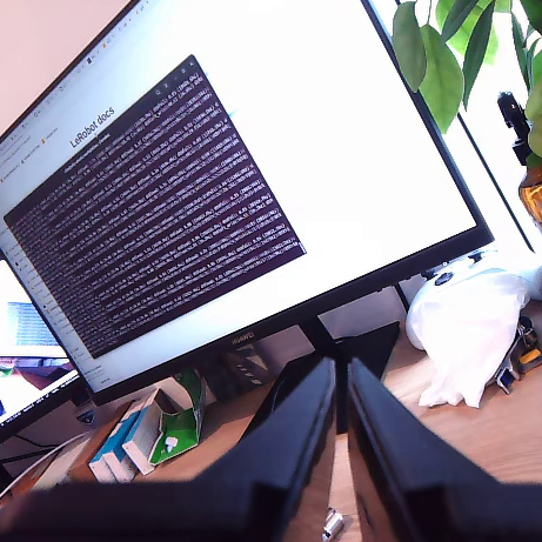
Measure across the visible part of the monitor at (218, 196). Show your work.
Actual span ≈ 32.7 cm
Endpoints: (125, 9), (284, 327)
Span in the image = √((284 − 125)² + (327 − 9)²) = 356 px
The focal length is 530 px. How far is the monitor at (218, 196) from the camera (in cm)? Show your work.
Depth = focal length × actual span ÷ span in the image = 530 × 32.7 ÷ 356 = 48.7 cm
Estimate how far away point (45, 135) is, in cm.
57.0
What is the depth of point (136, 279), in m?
0.595
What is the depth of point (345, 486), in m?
0.447
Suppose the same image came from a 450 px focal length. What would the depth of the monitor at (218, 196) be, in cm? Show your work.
Depth = focal length × actual span ÷ span in the image = 450 × 32.7 ÷ 356 = 41.3 cm
